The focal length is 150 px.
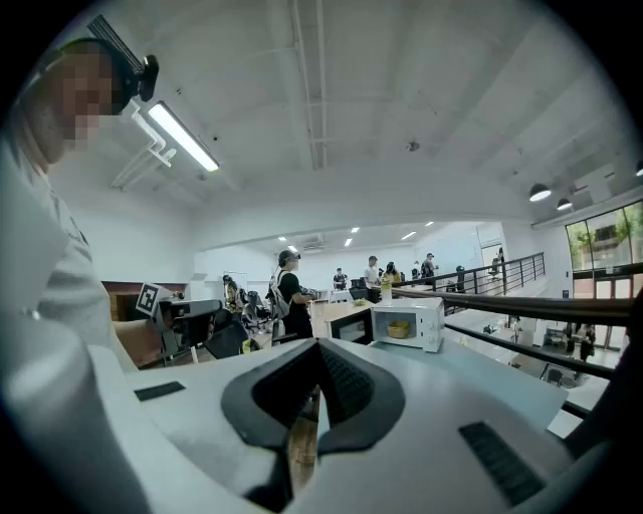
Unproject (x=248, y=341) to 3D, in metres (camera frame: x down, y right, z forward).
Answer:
(0.615, -0.559, 1.008)

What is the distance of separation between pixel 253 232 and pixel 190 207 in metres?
1.752

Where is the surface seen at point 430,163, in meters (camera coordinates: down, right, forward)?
(-2.228, 2.458, 2.648)

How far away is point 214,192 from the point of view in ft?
8.941

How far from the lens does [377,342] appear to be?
2.959 feet

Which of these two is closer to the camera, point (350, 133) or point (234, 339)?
point (234, 339)

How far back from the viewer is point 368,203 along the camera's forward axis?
8.614 feet

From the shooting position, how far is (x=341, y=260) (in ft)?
17.751

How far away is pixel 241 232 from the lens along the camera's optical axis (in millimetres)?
2644

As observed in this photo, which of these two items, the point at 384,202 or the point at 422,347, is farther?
the point at 384,202

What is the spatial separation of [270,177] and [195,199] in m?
1.689

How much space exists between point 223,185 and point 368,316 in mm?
3436

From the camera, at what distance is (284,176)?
2.705m

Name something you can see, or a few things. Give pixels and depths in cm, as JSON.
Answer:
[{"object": "microwave", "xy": [407, 323], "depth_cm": 84.5}]

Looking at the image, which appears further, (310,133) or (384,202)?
(384,202)

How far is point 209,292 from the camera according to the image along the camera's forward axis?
117.39 inches

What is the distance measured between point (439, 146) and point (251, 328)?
20.292 feet

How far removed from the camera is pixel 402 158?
2662 millimetres
